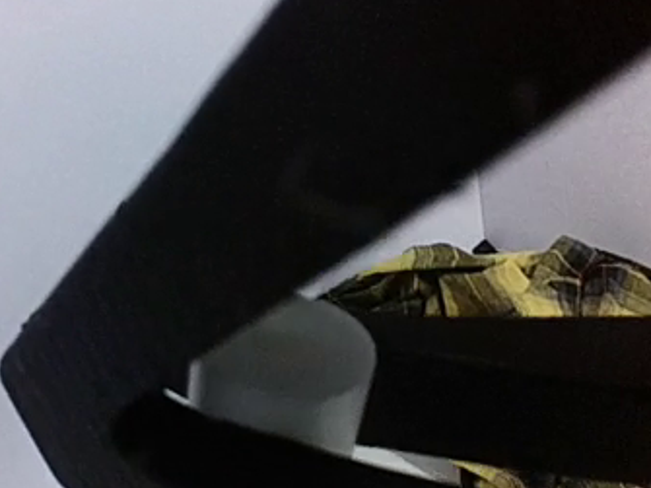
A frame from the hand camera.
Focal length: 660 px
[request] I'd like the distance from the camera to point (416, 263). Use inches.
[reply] Roughly 24.0 inches.
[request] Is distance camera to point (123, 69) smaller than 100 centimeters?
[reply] Yes.
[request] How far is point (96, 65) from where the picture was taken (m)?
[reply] Roughly 0.454 meters.
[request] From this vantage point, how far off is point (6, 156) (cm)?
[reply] Roughly 42.0 centimeters.
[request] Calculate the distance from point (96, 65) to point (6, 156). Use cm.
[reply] Roughly 9.5 centimeters.
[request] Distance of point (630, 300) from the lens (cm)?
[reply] Roughly 59.9 centimeters.
